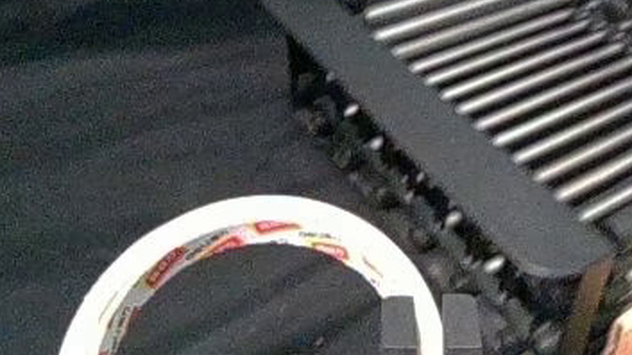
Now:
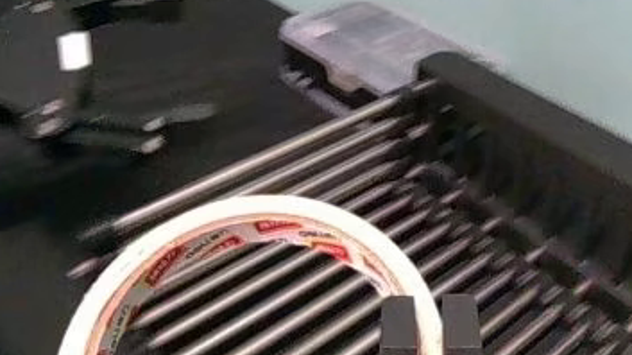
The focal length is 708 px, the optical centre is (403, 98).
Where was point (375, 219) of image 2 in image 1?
[555, 36]
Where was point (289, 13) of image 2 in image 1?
out of view
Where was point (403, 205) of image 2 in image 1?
[582, 27]
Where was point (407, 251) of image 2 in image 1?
[587, 59]
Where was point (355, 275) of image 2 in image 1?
[541, 73]
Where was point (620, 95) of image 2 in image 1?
out of view
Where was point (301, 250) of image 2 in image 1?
[494, 50]
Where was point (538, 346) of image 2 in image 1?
out of view
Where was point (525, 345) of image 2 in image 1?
out of view
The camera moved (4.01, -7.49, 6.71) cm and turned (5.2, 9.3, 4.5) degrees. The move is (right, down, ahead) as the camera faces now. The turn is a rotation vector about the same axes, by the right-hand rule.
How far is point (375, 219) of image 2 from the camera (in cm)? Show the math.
Match in image 1: (555, 36)
Lens distortion: small
Without the rotation = (555, 36) rotated by (-5.2, -9.3, -4.5) degrees = (435, 94)
Disparity in y = 94 − 219 = -125 px
Pixels from centre = 94 − 98 = -4 px
Depth = (focal length × move down − pixels from centre × move ahead) ÷ disparity = (708 × (-7.49) − (-4) × 6.71) ÷ (-125) = (-5302.92 − (-26.84)) ÷ (-125) = -5276.08 ÷ (-125) = 42.2 cm
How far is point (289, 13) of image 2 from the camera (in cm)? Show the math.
Match in image 1: out of view, so can't triangulate
Estimated depth ≈ 68.7 cm
